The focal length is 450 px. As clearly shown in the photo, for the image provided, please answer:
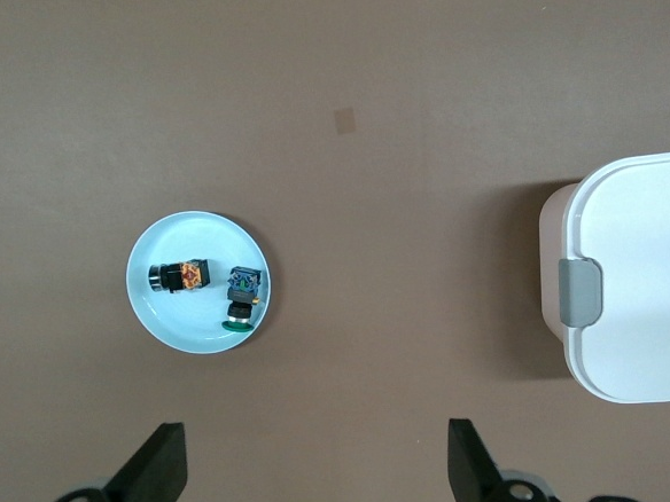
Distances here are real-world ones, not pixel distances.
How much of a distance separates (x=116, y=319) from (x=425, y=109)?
485 mm

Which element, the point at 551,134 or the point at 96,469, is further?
the point at 96,469

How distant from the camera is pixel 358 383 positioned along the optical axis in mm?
590

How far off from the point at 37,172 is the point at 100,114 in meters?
0.115

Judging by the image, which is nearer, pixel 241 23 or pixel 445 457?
pixel 241 23

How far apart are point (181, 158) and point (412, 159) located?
0.949 ft

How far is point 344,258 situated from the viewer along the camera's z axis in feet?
1.870

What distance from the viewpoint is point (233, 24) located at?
1.779 ft

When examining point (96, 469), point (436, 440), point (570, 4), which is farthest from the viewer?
point (96, 469)

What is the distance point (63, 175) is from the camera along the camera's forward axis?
58.1 centimetres

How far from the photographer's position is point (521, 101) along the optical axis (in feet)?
1.743

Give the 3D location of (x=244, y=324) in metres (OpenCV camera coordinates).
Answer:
(-0.114, 0.094, 0.567)

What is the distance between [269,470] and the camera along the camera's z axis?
0.615 meters

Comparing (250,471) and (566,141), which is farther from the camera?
(250,471)

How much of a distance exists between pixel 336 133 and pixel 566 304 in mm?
323

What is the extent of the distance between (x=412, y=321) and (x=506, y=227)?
0.168 m

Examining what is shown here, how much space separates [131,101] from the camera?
563 mm

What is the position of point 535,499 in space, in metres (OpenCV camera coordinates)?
(0.046, 0.057, 0.098)

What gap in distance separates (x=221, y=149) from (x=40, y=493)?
0.562 m

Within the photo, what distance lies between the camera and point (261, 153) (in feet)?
1.838

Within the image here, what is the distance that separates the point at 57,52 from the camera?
56.1 centimetres

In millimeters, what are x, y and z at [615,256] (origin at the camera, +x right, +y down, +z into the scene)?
(257, 5, 397)

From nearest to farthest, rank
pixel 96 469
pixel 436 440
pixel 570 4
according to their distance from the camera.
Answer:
pixel 570 4
pixel 436 440
pixel 96 469
